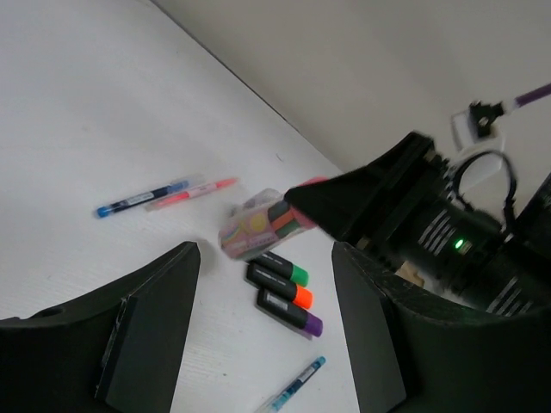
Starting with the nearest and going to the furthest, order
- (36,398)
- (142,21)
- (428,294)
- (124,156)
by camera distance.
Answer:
(36,398) < (428,294) < (124,156) < (142,21)

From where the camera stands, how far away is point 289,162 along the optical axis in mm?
603

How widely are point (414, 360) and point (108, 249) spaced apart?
29.3cm

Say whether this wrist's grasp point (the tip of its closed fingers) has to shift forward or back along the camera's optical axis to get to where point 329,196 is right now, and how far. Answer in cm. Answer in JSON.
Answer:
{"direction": "forward", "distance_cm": 11.6}

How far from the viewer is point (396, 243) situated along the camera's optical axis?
0.238 meters

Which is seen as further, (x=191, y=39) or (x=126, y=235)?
(x=191, y=39)

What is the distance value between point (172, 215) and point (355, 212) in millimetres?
206

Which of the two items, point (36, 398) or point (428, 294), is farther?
point (428, 294)

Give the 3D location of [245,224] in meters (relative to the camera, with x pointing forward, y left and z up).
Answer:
(0.317, 0.030, -0.013)

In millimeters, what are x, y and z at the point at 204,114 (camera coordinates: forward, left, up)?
(480, 105, 138)

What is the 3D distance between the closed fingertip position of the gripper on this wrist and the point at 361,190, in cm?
12.7

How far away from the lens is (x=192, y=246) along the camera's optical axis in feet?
0.463

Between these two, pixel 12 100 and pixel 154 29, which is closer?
pixel 12 100

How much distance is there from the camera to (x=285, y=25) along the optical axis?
54.8 centimetres

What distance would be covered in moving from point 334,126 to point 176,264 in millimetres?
631

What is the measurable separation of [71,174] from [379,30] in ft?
1.641

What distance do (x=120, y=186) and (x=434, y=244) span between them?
28.5 centimetres

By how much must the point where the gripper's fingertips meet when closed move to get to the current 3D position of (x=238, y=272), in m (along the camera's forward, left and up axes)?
(0.250, 0.040, -0.056)

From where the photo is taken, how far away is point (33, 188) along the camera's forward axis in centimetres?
27.1

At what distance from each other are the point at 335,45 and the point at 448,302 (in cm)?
57.8

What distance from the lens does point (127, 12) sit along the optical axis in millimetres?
454

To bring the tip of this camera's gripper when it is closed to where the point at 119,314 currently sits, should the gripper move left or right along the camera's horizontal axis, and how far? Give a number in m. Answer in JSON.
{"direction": "left", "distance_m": 0.031}

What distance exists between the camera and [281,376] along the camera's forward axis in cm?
37.7

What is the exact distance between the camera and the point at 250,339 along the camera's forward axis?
36.8cm

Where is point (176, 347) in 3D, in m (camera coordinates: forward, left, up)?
(0.119, 0.036, -0.048)

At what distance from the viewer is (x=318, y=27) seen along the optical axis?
547 millimetres

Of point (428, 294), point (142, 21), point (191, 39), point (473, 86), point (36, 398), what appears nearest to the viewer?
point (36, 398)
